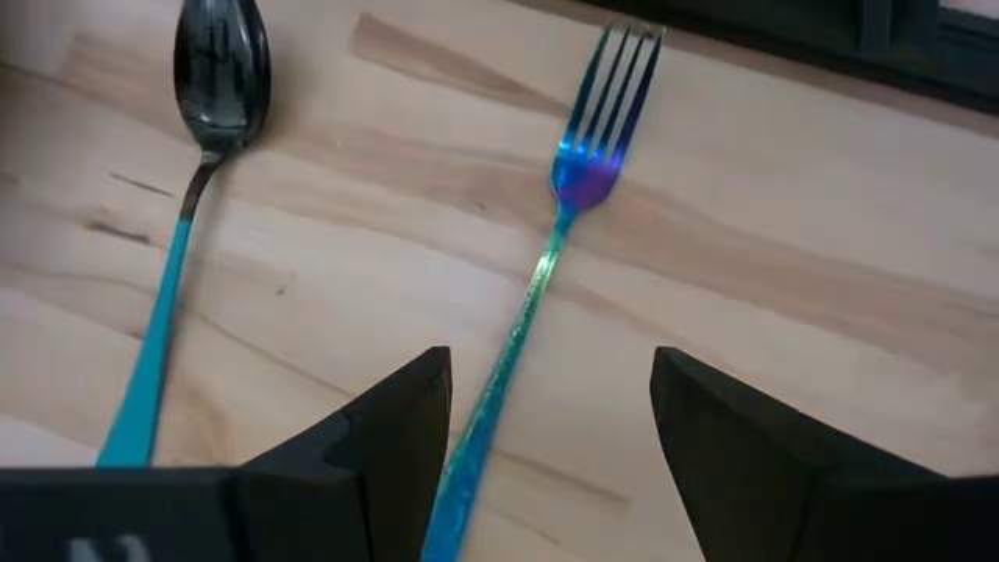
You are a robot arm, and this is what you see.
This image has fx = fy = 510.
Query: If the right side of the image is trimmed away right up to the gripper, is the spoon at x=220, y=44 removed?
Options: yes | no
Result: no
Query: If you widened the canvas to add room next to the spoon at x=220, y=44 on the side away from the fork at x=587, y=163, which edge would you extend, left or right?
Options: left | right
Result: left
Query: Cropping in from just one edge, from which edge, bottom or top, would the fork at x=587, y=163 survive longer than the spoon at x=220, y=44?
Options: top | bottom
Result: top
